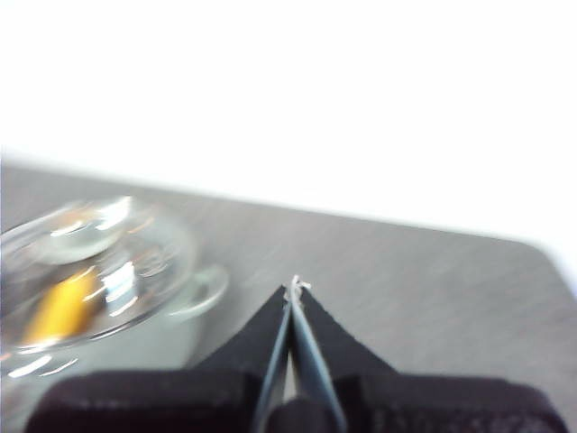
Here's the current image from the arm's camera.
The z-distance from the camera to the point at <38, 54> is 82.5 centimeters.
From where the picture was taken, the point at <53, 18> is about 77.6 centimeters away.
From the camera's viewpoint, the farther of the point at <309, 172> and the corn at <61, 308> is the point at <309, 172>.
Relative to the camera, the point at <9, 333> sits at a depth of 46.1 centimeters.
